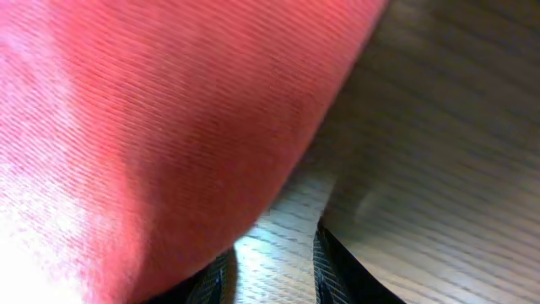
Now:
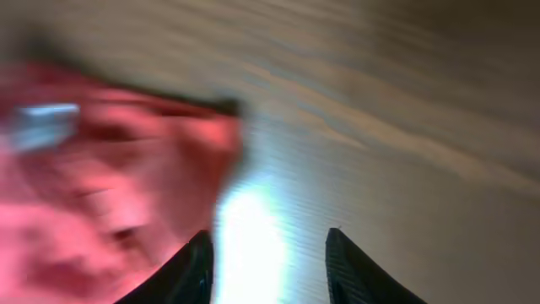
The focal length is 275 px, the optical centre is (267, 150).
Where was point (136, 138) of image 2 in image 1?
out of view
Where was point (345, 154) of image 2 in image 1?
out of view
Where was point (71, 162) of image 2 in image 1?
out of view
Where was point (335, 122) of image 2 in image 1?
out of view
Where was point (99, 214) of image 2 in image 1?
out of view
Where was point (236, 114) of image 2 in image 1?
out of view
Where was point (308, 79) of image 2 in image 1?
out of view
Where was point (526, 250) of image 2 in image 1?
out of view
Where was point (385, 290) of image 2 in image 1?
on the gripper
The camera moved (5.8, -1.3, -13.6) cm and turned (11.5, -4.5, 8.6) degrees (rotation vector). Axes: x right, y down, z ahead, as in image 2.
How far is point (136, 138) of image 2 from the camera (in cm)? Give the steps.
Same point in image 1: out of view, so can't triangulate
Estimated depth ~ 20.3 cm
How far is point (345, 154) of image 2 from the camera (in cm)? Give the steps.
Same point in image 1: out of view, so can't triangulate
Estimated depth ~ 19.7 cm
